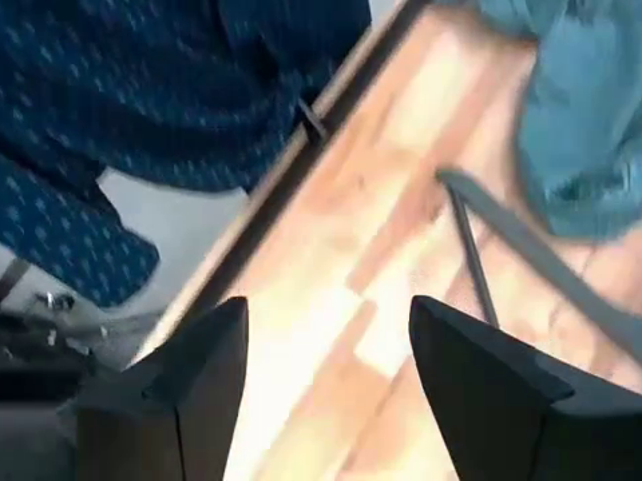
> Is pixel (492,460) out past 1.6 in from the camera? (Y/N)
Y
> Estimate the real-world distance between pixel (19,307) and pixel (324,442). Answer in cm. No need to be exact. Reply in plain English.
The distance of pixel (19,307) from pixel (324,442) is about 140 cm.
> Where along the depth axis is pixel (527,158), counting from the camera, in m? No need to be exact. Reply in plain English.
From the lens, pixel (527,158) is about 0.44 m away.
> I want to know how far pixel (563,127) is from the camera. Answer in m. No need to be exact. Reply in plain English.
Along the camera's viewing axis, pixel (563,127) is 0.43 m out.
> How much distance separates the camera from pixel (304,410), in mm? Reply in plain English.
Relative to the camera, pixel (304,410) sits at a depth of 405 mm.
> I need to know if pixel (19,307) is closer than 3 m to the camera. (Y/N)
Y
